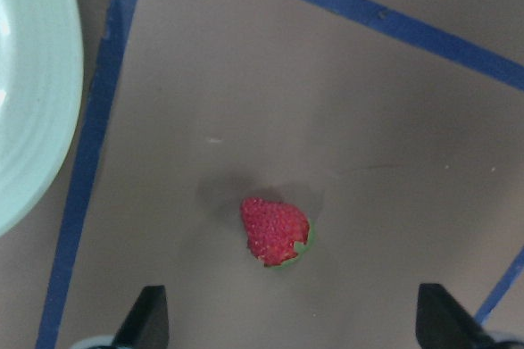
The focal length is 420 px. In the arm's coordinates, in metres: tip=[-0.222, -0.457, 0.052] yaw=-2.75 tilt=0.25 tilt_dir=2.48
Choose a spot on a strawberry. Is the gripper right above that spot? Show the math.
Strawberry: pixel (278, 228)
Spot straight below the gripper: (276, 245)
Error right in the picture ~ 0.001 m
Error up in the picture ~ 0.007 m
Picture right, in the arm's axes = (cos(yaw), sin(yaw)) = (cos(-2.75), sin(-2.75)) = (-0.924, -0.382)
Picture up, in the arm's axes = (-sin(yaw), cos(yaw)) = (0.382, -0.924)
Move = error right * picture right + error up * picture up = 0.001 * (-0.924, -0.382) + 0.007 * (0.382, -0.924) = (0.002, -0.007) m
Goal = tip + move = (-0.222, -0.457) + (0.002, -0.007) = (-0.220, -0.464) m
Length of the move = sqrt(0.002**2 + (-0.007)**2) = 0.007 m
Lined up (within 0.02 m)? 0.007 < 0.02, so yes
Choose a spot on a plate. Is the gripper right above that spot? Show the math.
Plate: pixel (24, 25)
Spot straight below the gripper: (276, 245)
Error right in the picture ~ -0.092 m
Error up in the picture ~ 0.097 m
Picture right, in the arm's axes = (cos(yaw), sin(yaw)) = (cos(-2.75), sin(-2.75)) = (-0.924, -0.382)
Picture up, in the arm's axes = (-sin(yaw), cos(yaw)) = (0.382, -0.924)
Move = error right * picture right + error up * picture up = -0.092 * (-0.924, -0.382) + 0.097 * (0.382, -0.924) = (0.122, -0.054) m
Goal = tip + move = (-0.222, -0.457) + (0.122, -0.054) = (-0.100, -0.511) m
Length of the move = sqrt(0.122**2 + (-0.054)**2) = 0.133 m
Lined up (within 0.02 m)? 0.133 >= 0.02, so no
